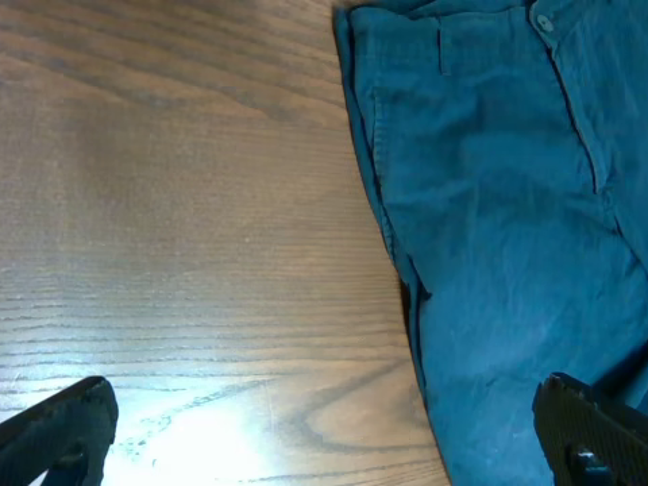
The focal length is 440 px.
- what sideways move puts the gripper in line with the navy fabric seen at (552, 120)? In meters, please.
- Taken left-right from the claw, the navy fabric is located 0.199 meters to the right.
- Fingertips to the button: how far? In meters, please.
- From the fingertips, the distance to the button comes to 0.405 meters.
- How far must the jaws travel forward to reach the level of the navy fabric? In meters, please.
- Looking down the gripper's axis, the fingertips are behind the navy fabric by 0.321 meters.
